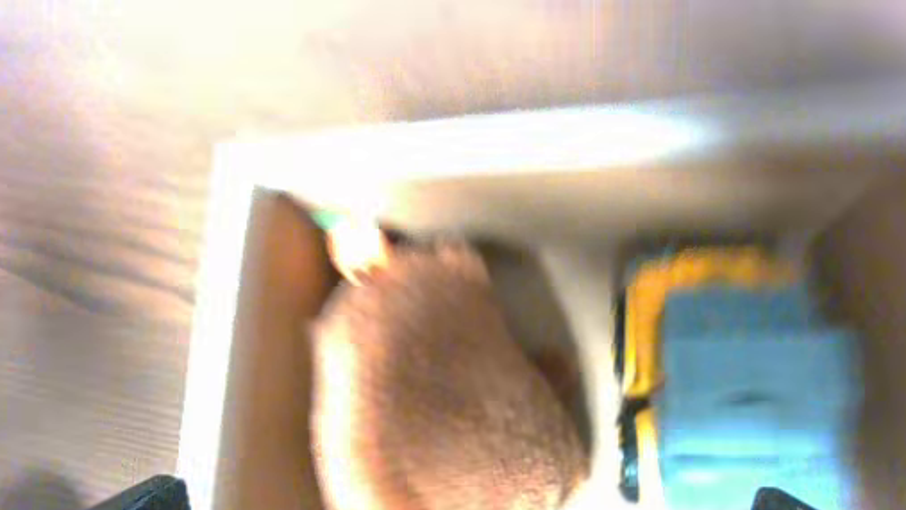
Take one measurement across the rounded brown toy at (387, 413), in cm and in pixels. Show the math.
Physical size ≈ 6.8 cm
Endpoints: (313, 456), (517, 340)
Apparent size = √((517 − 313)² + (456 − 340)²) = 235 px
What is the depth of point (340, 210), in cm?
18.0
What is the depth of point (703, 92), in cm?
23.9
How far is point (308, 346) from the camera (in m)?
0.189
